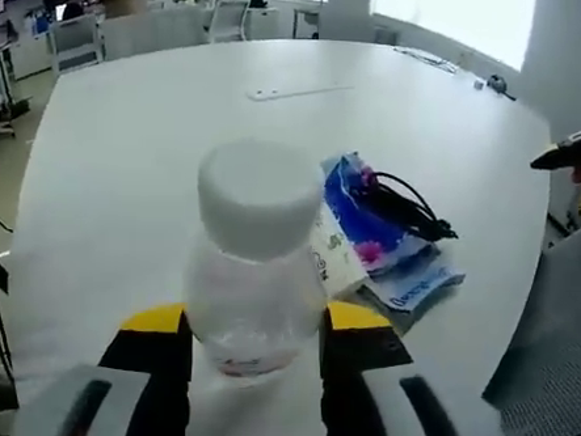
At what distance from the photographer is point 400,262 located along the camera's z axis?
24.9cm

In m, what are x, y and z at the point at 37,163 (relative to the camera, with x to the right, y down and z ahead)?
(-0.402, -0.075, 0.299)

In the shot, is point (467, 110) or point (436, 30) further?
point (436, 30)

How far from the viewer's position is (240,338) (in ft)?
0.29

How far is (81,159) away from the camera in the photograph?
1.059 feet

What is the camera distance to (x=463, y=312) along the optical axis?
23.7cm

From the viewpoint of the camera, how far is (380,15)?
2.28m

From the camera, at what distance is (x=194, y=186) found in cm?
31.5

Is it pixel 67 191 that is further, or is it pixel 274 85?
pixel 274 85

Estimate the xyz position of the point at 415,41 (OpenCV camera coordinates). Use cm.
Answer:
(133.5, -171.6, 218.1)

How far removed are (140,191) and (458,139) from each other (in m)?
0.63

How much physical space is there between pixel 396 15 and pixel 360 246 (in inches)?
120.37

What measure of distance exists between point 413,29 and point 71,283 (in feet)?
10.18

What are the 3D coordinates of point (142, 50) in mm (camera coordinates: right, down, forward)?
(-572, -653, 826)

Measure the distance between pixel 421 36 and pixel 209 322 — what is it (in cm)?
302.8

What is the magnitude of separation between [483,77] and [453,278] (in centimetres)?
259.9

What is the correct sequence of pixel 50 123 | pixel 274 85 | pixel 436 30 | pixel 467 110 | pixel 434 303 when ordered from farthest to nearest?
pixel 436 30 → pixel 467 110 → pixel 274 85 → pixel 50 123 → pixel 434 303

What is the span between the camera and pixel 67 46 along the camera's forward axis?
1.46 meters

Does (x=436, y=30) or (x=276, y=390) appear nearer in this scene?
(x=276, y=390)

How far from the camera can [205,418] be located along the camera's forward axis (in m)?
0.15

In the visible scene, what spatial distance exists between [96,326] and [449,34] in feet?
9.93

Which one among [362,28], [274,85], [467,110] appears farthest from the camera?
[362,28]

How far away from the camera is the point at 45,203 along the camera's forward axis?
0.825 feet
